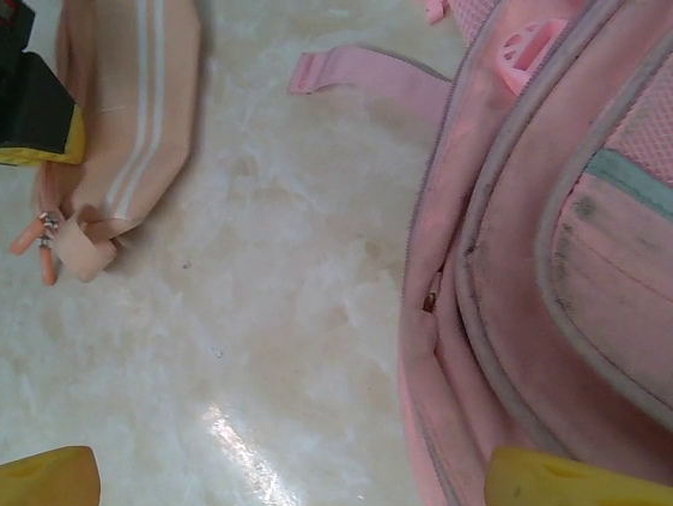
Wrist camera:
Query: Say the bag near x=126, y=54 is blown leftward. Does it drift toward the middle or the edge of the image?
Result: the edge
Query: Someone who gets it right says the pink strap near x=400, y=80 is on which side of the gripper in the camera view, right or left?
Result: right
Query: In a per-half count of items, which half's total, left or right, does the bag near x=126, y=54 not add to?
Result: right
